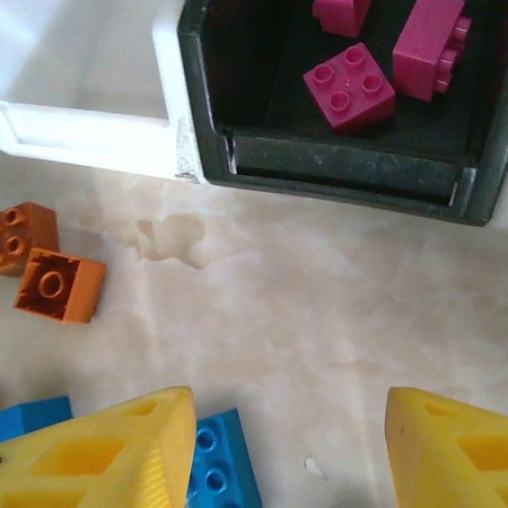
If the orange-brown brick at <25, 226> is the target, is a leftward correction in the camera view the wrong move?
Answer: No.
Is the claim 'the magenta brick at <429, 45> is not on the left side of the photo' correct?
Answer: Yes.
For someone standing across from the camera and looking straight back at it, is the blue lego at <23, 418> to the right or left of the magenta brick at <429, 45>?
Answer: Right.
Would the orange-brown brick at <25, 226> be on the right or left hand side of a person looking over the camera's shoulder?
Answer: Left.
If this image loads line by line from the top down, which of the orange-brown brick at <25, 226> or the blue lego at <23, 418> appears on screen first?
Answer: The orange-brown brick.
